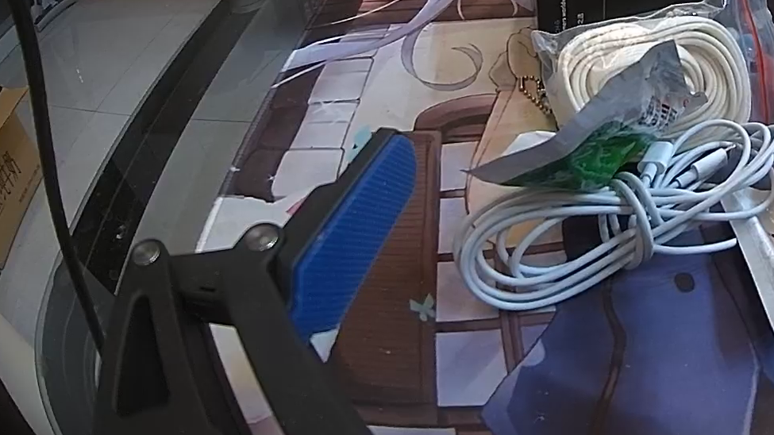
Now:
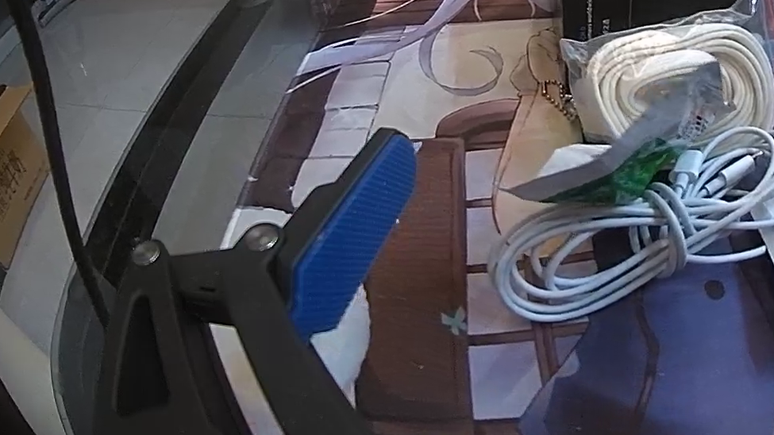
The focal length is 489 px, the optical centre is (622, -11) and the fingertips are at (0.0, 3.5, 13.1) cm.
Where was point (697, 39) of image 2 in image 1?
[667, 31]
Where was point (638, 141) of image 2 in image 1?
[595, 122]
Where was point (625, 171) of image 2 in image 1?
[584, 155]
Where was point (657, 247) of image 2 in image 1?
[625, 237]
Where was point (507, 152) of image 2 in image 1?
[482, 145]
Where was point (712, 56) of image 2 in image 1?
[680, 46]
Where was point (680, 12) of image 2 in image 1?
[652, 5]
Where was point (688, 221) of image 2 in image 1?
[655, 210]
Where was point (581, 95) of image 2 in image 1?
[553, 87]
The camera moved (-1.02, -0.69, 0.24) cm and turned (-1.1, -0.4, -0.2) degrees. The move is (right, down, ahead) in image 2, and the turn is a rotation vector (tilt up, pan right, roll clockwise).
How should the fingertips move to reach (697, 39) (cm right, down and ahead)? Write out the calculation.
Same point in image 1: (667, 31)
Lens distortion: small
With the camera's turn undone = (667, 31) rotated by (1.1, 0.4, 0.2) degrees = (670, 22)
Parallax in x = 670 − 697 = -27 px
Pixels from centre = 670 − 622 = 48 px
Depth = (focal length × move right − pixels from centre × move ahead) ÷ parallax = (489 × (-1.02) − 48 × 0.24) ÷ (-27) = (-498.78 − 11.52) ÷ (-27) = -510.3 ÷ (-27) = 18.9 cm
Right of the camera = (x − centre x) × depth ÷ focal length = (697 − 622) × 18.9 ÷ 489 = 2.9 cm
Down from the camera = (y − centre y) × depth ÷ focal length = (39 − (-11)) × 18.9 ÷ 489 = 1.9 cm
From the fingertips = (right, down, depth) − fingertips = (2.9, 1.9, 18.9) − (0.0, 3.5, 13.1) = (2.9, -1.6, 5.8) cm
Between the fingers? no
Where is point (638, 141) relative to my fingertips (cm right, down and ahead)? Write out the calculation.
Same point in image 1: (595, 122)
Lens distortion: small
With the camera's turn undone = (595, 122) rotated by (1.1, 0.4, 0.2) degrees = (598, 112)
Parallax in x = 598 − 638 = -40 px
Pixels from centre = 598 − 622 = -24 px
Depth = (focal length × move right − pixels from centre × move ahead) ÷ parallax = (489 × (-1.02) − (-24) × 0.24) ÷ (-40) = (-498.78 − (-5.76)) ÷ (-40) = -493.02 ÷ (-40) = 12.3 cm
Right of the camera = (x − centre x) × depth ÷ focal length = (638 − 622) × 12.3 ÷ 489 = 0.4 cm
Down from the camera = (y − centre y) × depth ÷ focal length = (141 − (-11)) × 12.3 ÷ 489 = 3.8 cm
From the fingertips = (right, down, depth) − fingertips = (0.4, 3.8, 12.3) − (0.0, 3.5, 13.1) = (0.4, 0.3, -0.8) cm
Between the fingers? yes
